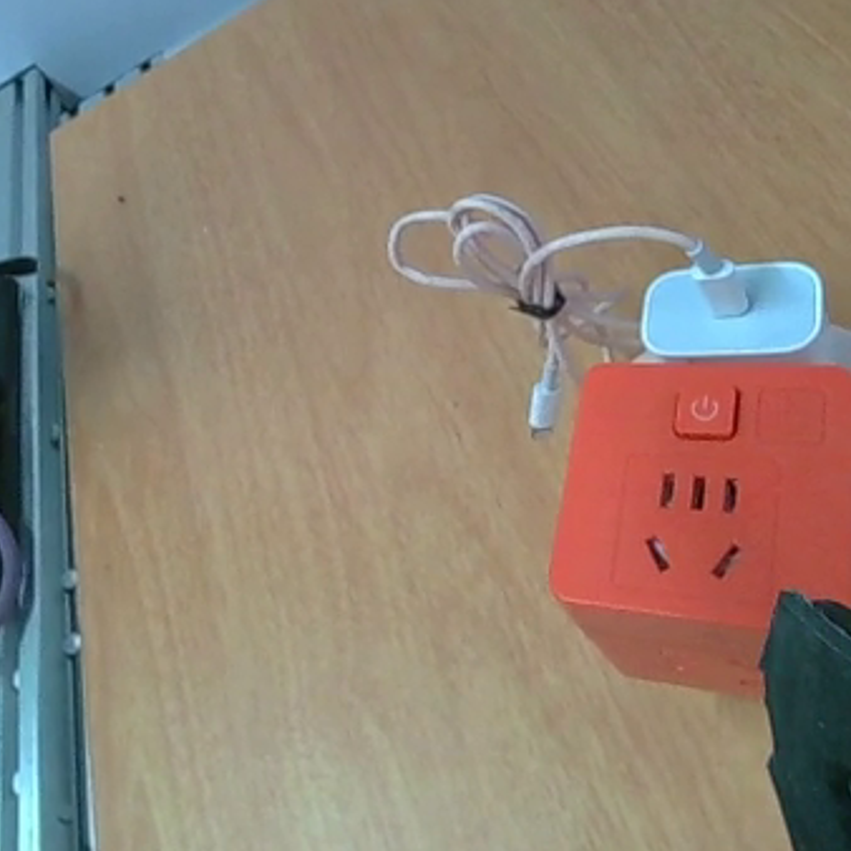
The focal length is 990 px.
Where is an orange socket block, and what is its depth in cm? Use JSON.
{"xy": [718, 487], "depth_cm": 20.7}
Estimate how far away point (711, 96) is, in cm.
38.6
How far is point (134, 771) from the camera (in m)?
0.34
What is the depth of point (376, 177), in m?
0.46
